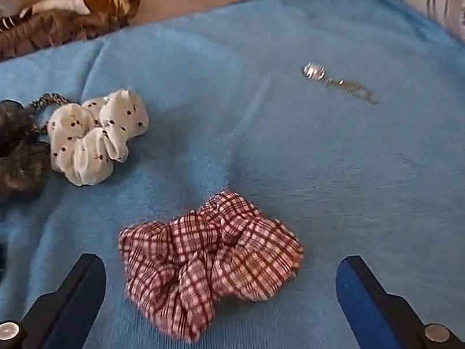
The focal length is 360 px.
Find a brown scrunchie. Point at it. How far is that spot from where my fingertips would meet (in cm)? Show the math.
Where the fingertips would meet: pixel (223, 261), depth ≈ 12.9 cm
Brown scrunchie: pixel (221, 249), depth ≈ 17.5 cm
Ahead = object depth - fingertip depth = 17.5 - 12.9 = 4.6 cm
Right of the fingertips ≈ -0.1 cm
Down from the fingertips ≈ 0.7 cm
Total distance = √(ahead² + right² + down²) = √(4.6² + (-0.1)² + 0.7²) = 4.7 cm
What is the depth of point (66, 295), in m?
0.084
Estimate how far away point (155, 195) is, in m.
0.243
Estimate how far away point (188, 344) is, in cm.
16.4
